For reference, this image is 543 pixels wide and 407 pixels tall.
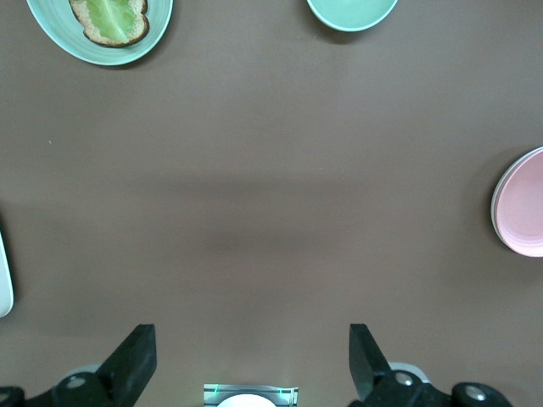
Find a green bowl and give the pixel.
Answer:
(352, 10)

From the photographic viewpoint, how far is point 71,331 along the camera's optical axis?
24.74 inches

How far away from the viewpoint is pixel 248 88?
50.6cm

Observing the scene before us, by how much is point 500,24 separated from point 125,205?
25.68 inches

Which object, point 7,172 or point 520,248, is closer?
point 7,172

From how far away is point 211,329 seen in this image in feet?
2.08

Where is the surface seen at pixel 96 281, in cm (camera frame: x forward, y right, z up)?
(59.8, -32.6, -13.7)

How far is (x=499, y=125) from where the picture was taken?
0.53 meters

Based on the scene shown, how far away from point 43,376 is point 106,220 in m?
0.38

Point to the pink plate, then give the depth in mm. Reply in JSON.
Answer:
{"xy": [523, 203], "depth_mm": 566}

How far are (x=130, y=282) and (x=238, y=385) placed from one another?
0.31m

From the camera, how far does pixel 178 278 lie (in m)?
0.60

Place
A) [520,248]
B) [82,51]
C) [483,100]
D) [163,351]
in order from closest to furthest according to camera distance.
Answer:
[82,51]
[483,100]
[520,248]
[163,351]

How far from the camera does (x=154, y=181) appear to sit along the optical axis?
1.790ft

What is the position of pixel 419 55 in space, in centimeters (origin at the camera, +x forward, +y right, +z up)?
(49.8, 22.2, 23.2)

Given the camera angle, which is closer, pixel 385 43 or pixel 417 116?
pixel 385 43

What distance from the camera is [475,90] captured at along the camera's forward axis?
51.5cm

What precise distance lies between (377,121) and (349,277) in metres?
0.28

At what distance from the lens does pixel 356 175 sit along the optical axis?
0.55 metres
